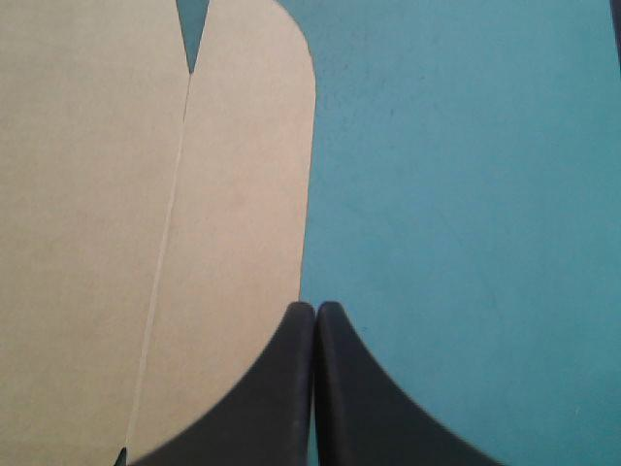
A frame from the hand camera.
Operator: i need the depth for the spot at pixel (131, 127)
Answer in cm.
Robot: The camera is 37.1 cm from the spot at pixel (131, 127).
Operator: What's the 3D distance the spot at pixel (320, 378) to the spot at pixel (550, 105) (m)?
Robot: Just about 0.391 m.
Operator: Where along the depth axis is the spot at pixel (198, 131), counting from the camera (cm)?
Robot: Maybe 37.5 cm.
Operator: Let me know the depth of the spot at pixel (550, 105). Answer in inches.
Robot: That's 16.1 in.
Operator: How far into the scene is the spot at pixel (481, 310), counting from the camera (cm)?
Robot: The camera is 35.3 cm from the spot at pixel (481, 310).
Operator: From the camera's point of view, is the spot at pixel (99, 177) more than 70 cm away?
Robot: No.
